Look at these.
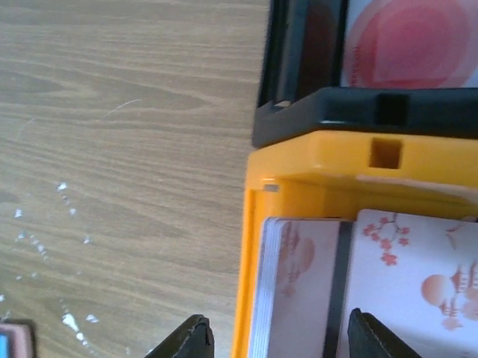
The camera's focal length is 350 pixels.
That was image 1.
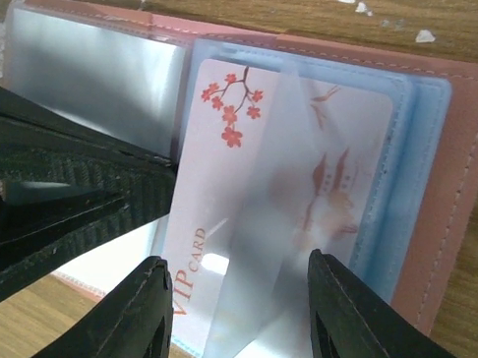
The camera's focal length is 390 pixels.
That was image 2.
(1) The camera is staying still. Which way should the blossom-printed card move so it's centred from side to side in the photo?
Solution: left
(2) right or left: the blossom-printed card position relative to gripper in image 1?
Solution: right
